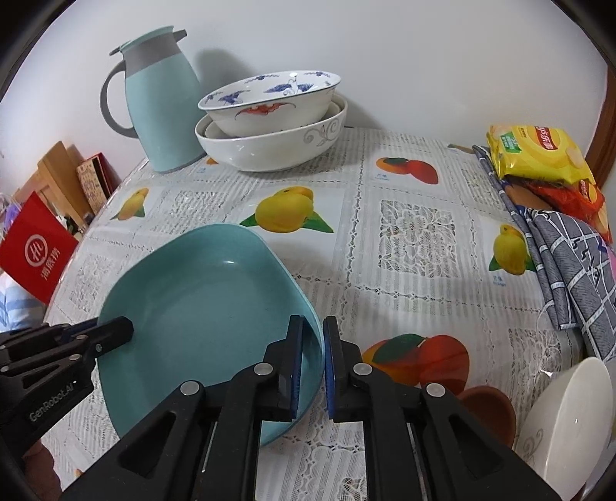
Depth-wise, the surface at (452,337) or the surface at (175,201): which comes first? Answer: the surface at (452,337)
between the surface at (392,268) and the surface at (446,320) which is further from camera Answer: the surface at (392,268)
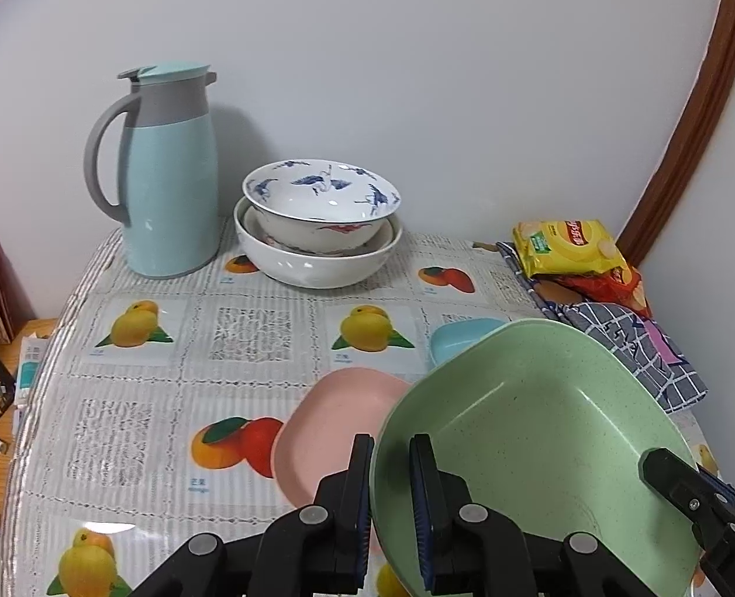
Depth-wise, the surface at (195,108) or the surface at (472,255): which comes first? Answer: the surface at (195,108)
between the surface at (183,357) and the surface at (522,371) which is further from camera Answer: the surface at (183,357)
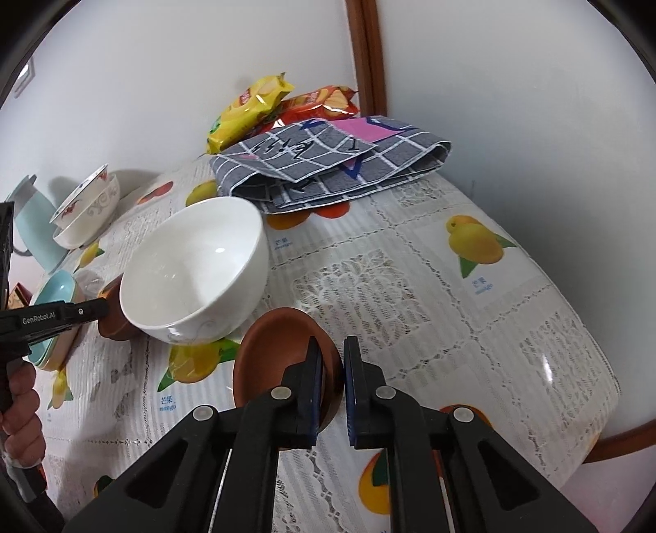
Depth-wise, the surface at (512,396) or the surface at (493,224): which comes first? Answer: the surface at (512,396)
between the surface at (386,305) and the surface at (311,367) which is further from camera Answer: the surface at (386,305)
